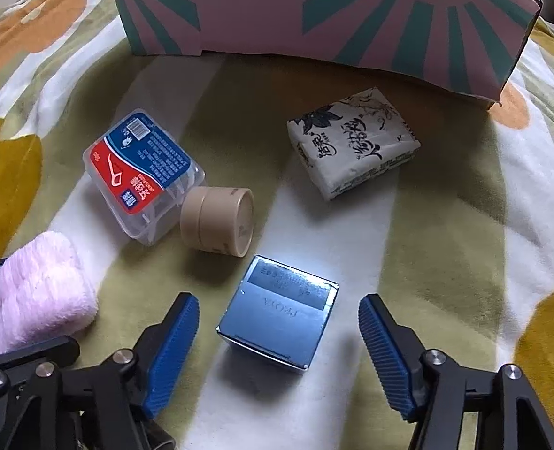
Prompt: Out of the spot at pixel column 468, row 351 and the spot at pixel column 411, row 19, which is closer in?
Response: The spot at pixel column 468, row 351.

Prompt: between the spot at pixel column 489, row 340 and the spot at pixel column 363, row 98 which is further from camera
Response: The spot at pixel column 363, row 98.

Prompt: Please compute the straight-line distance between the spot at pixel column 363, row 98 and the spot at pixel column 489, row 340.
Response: Around 5.8 inches.

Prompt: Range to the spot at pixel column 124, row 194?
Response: Around 5.3 inches.

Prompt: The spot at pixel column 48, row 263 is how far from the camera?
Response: Around 4.2 inches.

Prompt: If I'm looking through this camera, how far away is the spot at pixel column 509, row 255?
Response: Around 4.8 inches.

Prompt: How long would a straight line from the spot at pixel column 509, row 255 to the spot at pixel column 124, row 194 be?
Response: Around 8.3 inches.

